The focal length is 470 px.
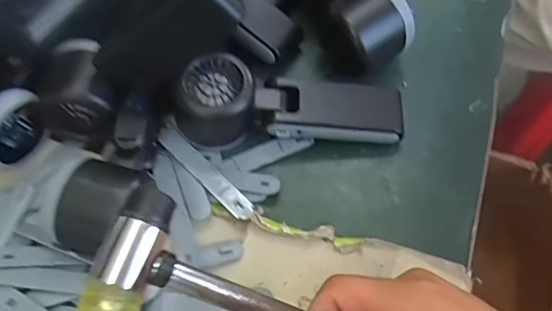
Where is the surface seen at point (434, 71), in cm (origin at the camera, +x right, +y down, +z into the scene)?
(13.1, -6.9, 39.2)

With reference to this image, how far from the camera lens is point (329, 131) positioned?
0.34 m

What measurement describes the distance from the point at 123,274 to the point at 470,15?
35.2 centimetres

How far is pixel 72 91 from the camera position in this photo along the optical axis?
32.3cm

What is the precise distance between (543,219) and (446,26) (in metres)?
0.55

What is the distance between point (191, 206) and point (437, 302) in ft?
0.57

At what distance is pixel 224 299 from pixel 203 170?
13.8cm

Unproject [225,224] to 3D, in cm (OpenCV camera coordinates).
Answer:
(-3.5, 4.9, 33.6)

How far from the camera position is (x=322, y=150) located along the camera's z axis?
357 millimetres

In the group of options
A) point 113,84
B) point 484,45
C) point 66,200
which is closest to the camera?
point 66,200

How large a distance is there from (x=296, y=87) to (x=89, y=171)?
0.15m

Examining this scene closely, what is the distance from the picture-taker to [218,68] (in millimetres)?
333

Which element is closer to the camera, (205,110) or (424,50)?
(205,110)

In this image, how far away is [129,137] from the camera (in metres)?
0.32

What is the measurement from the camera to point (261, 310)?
0.23 m

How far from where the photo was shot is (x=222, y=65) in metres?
0.33

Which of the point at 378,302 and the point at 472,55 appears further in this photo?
the point at 472,55

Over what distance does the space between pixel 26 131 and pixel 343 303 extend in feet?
0.84

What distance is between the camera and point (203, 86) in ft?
1.06

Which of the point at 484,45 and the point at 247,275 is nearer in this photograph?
the point at 247,275

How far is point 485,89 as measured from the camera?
373 millimetres

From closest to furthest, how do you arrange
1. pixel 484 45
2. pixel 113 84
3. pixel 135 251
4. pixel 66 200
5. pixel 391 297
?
pixel 135 251 → pixel 391 297 → pixel 66 200 → pixel 113 84 → pixel 484 45

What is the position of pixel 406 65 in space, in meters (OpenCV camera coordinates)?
(0.108, -0.074, 0.394)
